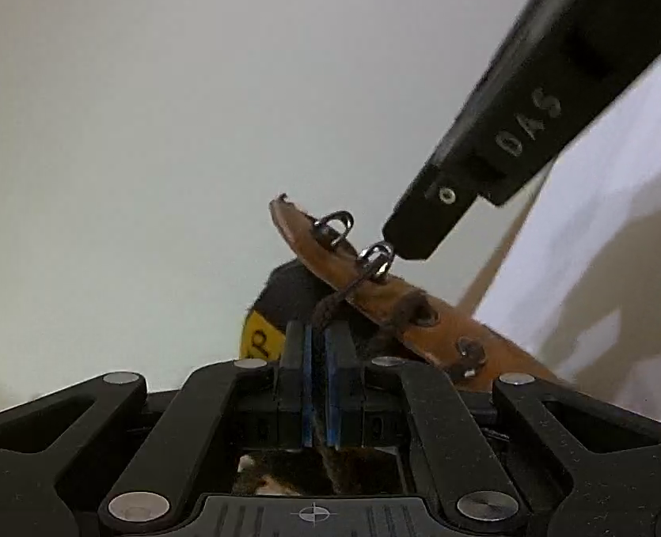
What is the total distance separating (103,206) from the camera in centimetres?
158.1

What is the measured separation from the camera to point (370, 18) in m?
1.41

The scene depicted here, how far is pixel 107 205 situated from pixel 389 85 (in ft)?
2.75

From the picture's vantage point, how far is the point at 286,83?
1470mm

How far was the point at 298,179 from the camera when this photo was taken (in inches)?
61.83

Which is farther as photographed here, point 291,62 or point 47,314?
point 47,314

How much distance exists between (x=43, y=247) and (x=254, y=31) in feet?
2.90

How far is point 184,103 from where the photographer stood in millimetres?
1482

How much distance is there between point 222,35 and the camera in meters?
1.41

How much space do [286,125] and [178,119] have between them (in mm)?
289

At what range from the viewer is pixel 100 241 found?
5.319 ft

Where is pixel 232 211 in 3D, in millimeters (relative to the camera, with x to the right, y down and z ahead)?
(-266, -153, 1599)

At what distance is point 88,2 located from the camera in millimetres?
1360

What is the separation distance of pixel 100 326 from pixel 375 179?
36.78 inches

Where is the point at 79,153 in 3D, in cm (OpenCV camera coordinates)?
(-69.4, -30.6, 152.1)

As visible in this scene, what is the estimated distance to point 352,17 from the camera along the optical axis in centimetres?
140.7

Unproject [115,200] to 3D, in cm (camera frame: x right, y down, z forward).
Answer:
(-59.9, -18.0, 157.7)

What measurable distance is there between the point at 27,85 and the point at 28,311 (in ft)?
2.31

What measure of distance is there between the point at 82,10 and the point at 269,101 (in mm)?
567
